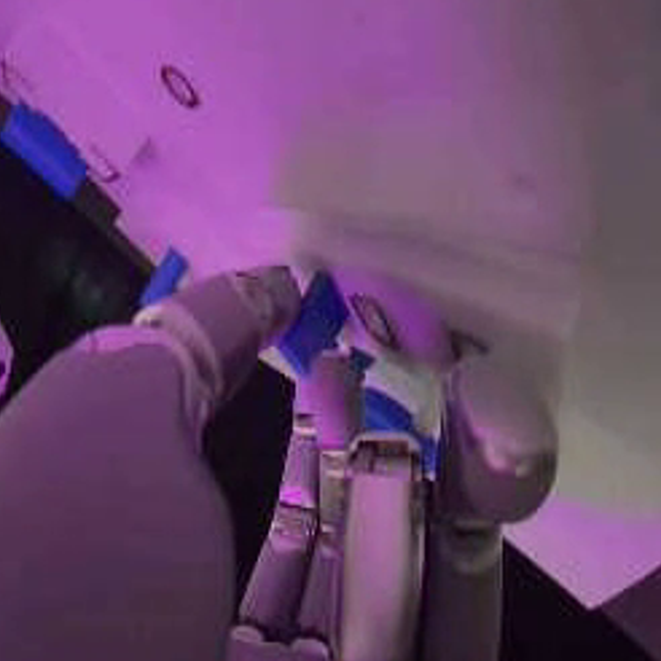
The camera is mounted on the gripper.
[request] Which is closer to the camera if you compare the surface at [218, 100] and the surface at [127, 92]?
a: the surface at [127, 92]
b: the surface at [218, 100]
[reply] b: the surface at [218, 100]
[request] From the viewpoint of this shot, is the surface at [38, 98] under 30 cm away?
a: Yes
b: No
[reply] a: Yes
[request] If I drew a straight line from the surface at [213, 159] to the surface at [240, 237], how long would it be?
a: 2.1 cm
b: 4.5 cm
[reply] b: 4.5 cm
[request] Length of the straight line joining the surface at [87, 55] and the surface at [192, 76]?
a: 6.1 cm
b: 27.7 cm
c: 13.0 cm
[reply] a: 6.1 cm
[request] How far back from the lens is the surface at [240, 237]?
a: 10.2 cm
b: 16.1 cm
[reply] b: 16.1 cm
[request] Report the point-to-point distance between the surface at [38, 98] and the surface at [127, 92].
a: 4.3 cm
b: 2.8 cm
[reply] a: 4.3 cm
[request] Depth to the surface at [87, 55], please.
a: 5.2 cm
b: 10.2 cm
[reply] b: 10.2 cm
